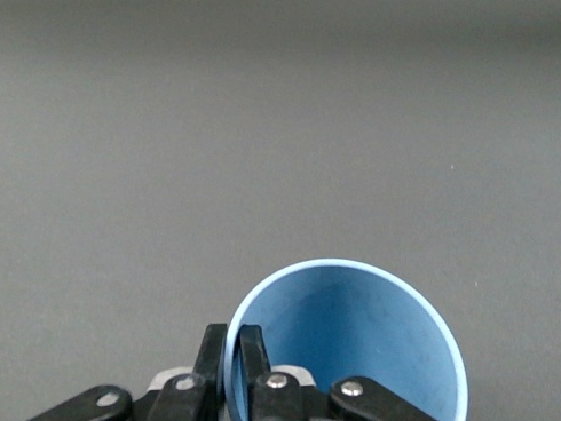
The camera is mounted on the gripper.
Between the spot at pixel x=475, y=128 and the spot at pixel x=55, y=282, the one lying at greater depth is the spot at pixel x=475, y=128.
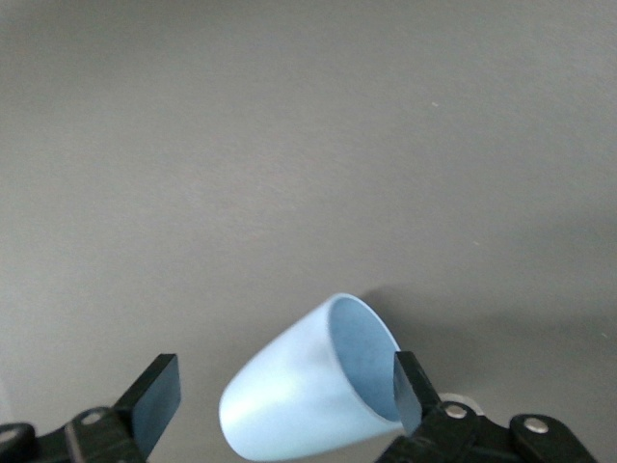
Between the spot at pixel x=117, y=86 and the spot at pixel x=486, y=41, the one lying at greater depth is the spot at pixel x=117, y=86.
